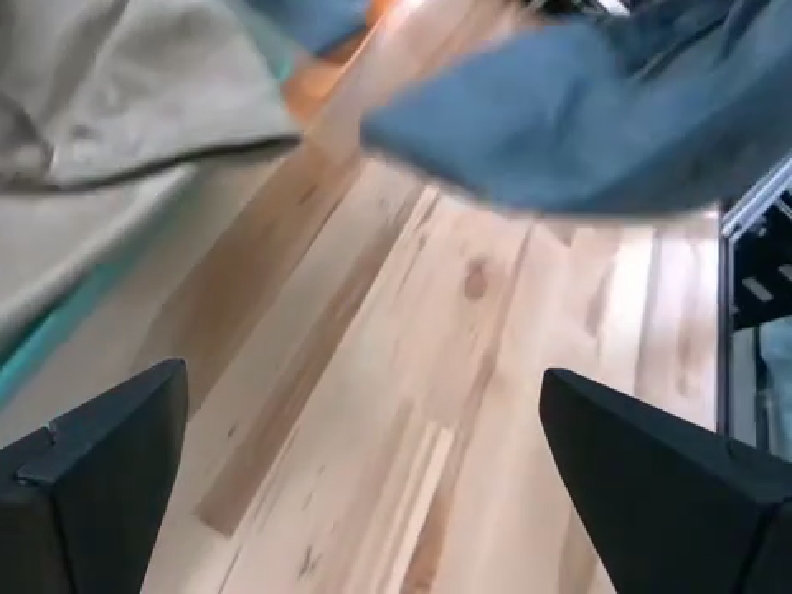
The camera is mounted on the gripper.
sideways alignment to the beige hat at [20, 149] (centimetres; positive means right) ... -14.5
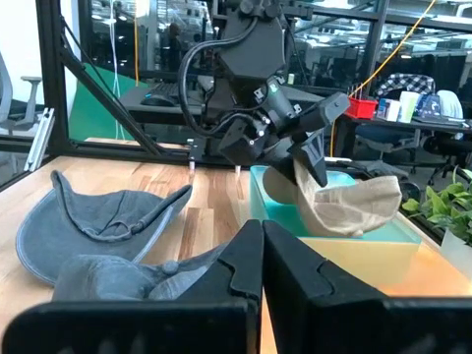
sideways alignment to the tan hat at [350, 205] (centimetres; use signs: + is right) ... 12.8
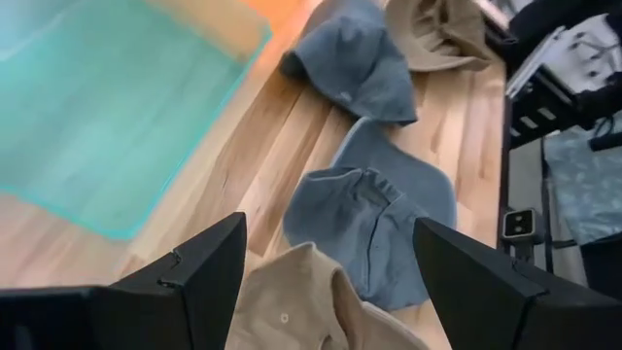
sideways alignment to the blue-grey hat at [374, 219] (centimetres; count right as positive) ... 6.1
